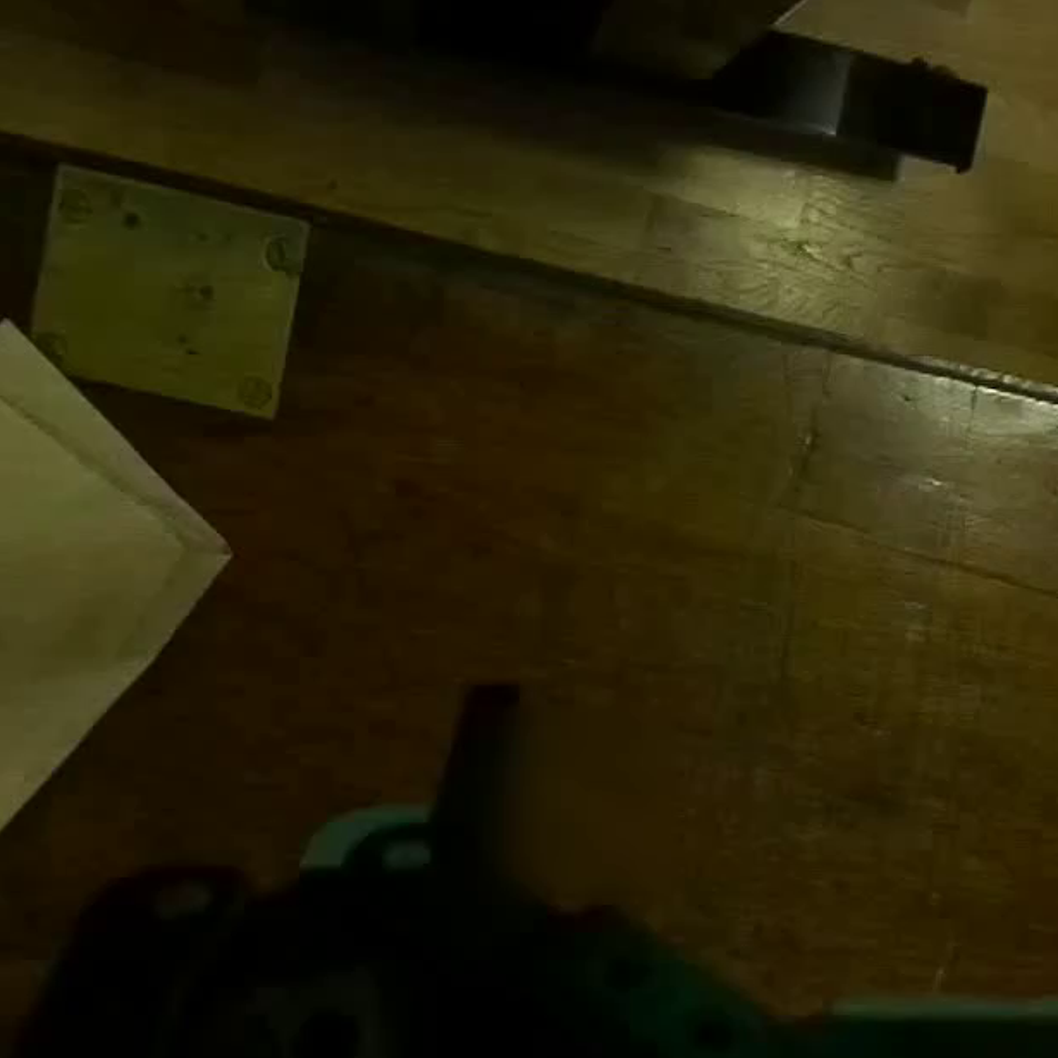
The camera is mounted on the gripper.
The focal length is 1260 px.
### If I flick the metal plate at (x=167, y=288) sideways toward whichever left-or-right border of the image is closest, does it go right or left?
left

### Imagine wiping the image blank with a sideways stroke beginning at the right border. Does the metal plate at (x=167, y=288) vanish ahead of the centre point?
no

